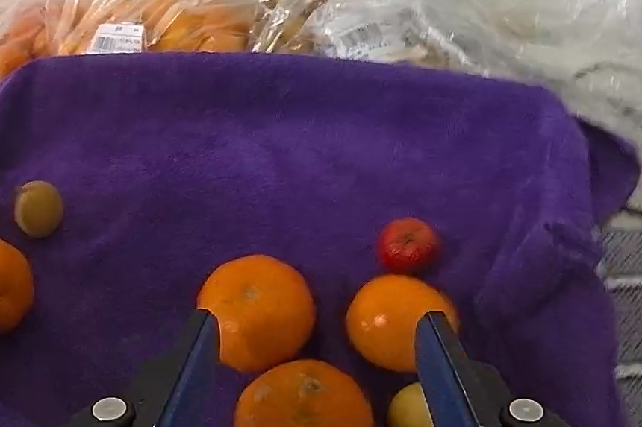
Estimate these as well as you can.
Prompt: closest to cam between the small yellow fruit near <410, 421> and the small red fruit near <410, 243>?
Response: The small yellow fruit is nearer.

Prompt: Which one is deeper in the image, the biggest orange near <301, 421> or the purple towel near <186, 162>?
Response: The purple towel, I'd say.

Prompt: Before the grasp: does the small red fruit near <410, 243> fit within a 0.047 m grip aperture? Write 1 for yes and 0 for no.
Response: 1

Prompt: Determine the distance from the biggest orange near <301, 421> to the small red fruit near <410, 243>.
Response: I get 78 mm.

